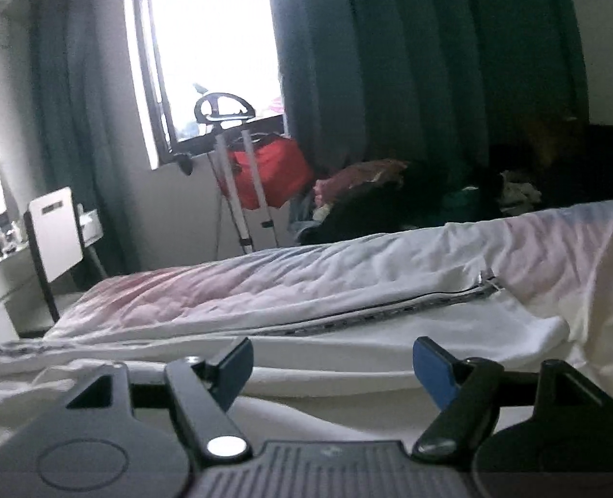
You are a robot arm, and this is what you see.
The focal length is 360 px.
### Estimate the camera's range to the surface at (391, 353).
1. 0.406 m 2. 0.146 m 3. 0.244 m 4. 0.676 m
1

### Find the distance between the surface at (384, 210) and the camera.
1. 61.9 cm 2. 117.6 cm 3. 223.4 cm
2

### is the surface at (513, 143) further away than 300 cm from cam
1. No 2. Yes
1

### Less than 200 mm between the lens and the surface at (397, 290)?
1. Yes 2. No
2

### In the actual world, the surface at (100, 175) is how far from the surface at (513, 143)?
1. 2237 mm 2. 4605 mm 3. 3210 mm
1

